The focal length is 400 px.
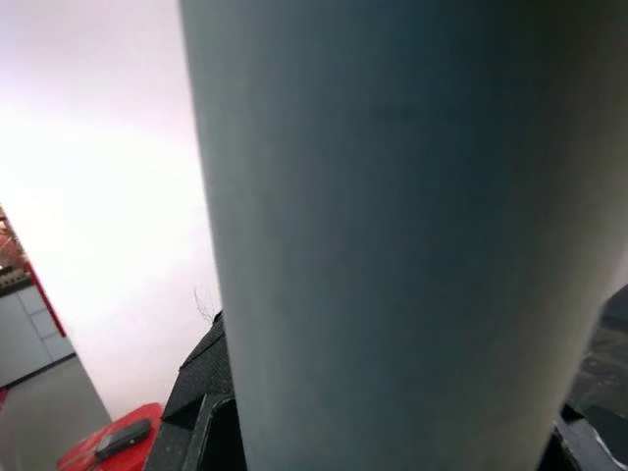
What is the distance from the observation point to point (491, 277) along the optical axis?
52 mm

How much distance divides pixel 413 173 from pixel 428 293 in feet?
0.053

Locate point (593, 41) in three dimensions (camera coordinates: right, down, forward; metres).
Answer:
(0.033, -0.022, 0.047)

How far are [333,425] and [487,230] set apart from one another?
3.6cm

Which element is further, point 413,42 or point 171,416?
point 171,416

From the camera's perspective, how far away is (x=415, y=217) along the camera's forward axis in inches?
2.02

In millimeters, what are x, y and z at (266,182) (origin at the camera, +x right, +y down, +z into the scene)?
(-7, -7, 55)

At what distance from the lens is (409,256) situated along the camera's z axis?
5.2 cm

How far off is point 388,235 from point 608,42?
0.112 ft

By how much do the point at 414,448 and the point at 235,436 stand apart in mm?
30

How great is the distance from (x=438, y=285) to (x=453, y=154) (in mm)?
17

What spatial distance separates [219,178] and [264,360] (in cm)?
2.8

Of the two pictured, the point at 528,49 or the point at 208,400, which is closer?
the point at 528,49

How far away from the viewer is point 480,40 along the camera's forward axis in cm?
4.7

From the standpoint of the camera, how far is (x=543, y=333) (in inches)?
2.17

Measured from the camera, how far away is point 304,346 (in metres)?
0.057

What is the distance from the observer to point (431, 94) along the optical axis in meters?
0.049

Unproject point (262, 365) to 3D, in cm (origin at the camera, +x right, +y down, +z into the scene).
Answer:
(-0.8, 2.1, 6.1)

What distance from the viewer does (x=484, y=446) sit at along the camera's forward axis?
2.34 inches

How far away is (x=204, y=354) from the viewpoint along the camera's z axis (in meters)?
0.080

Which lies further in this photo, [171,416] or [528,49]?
[171,416]
